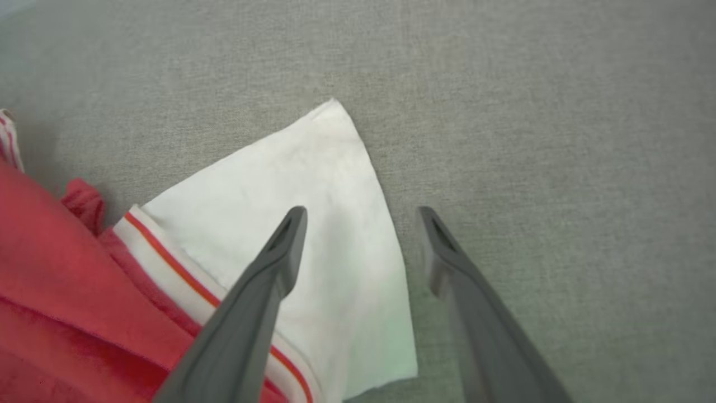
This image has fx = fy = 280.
Guess how far pixel (244, 224) is from the lens. (in mm) Number only. 142
How far does pixel (133, 152) lie from the point of view of this shot, in mm? Number only. 168
Please tell me the depth of pixel (494, 374) as seen from the camera. (in mm) Number only. 55
